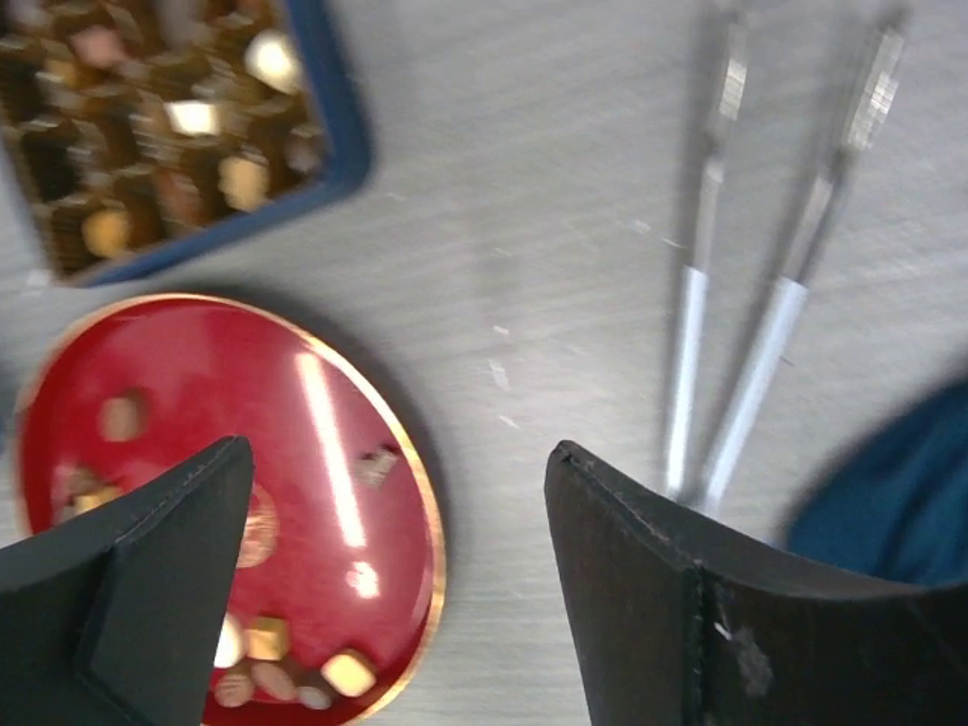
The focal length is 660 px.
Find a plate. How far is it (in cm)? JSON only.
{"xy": [182, 380], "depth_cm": 41.4}
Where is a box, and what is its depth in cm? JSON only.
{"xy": [159, 123], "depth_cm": 33.6}
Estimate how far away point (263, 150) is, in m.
0.33
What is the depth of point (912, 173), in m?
0.28
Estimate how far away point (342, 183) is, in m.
0.32
